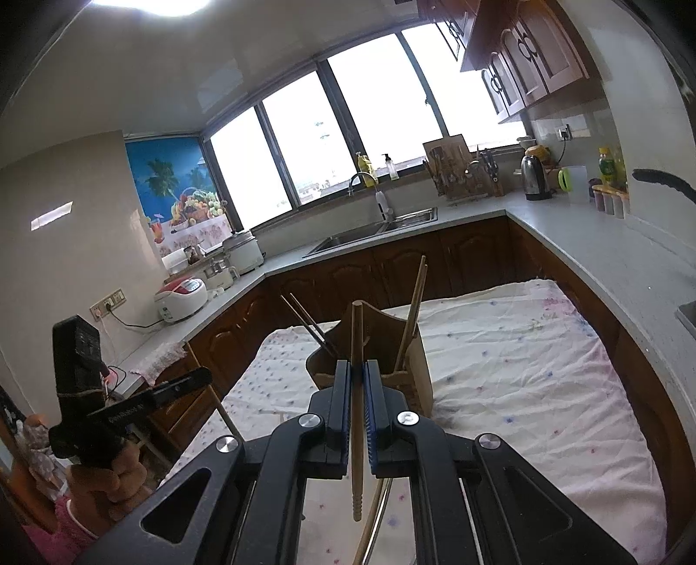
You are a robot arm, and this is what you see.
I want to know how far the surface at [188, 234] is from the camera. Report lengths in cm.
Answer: 169.7cm.
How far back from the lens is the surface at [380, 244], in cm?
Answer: 126.5cm.
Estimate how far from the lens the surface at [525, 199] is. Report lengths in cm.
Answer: 104.5cm.
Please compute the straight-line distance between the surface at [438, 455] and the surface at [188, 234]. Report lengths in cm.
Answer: 212.9cm.
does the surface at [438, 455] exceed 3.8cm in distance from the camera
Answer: Yes.
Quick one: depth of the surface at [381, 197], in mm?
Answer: 1572mm.
